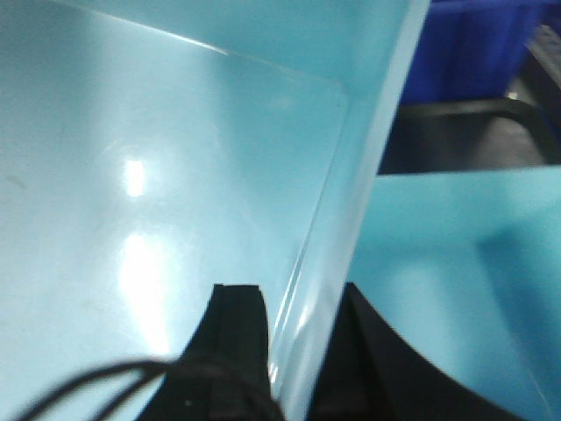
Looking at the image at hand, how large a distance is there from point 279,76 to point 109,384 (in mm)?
150

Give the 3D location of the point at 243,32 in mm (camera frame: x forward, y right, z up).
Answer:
(201, -17, 75)

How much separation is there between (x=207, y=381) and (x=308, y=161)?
0.130 m

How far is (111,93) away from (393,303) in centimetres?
25.8

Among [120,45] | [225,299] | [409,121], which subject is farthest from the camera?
[409,121]

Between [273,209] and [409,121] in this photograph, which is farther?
[409,121]

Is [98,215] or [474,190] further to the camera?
[474,190]

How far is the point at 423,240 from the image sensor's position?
0.363 m

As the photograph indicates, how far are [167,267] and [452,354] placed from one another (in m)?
0.244

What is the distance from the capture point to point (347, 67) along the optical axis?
193 millimetres

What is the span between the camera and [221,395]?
0.070 meters

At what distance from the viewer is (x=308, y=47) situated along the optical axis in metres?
0.196

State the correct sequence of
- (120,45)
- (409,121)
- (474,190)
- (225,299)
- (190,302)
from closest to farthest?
(225,299) < (190,302) < (120,45) < (474,190) < (409,121)

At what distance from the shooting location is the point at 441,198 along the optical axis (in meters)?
0.303

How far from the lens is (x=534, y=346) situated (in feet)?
1.047

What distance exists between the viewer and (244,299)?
0.318 feet

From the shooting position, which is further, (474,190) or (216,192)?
(474,190)

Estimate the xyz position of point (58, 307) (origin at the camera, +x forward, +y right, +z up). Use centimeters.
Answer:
(16.7, -8.4, -4.2)

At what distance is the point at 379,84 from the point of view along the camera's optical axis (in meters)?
0.153

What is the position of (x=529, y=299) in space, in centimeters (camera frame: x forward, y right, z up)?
(33.5, 19.0, -7.9)

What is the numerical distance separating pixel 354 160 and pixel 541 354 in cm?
26.9

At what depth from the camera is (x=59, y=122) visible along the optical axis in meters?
0.194

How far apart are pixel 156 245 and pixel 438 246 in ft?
0.880
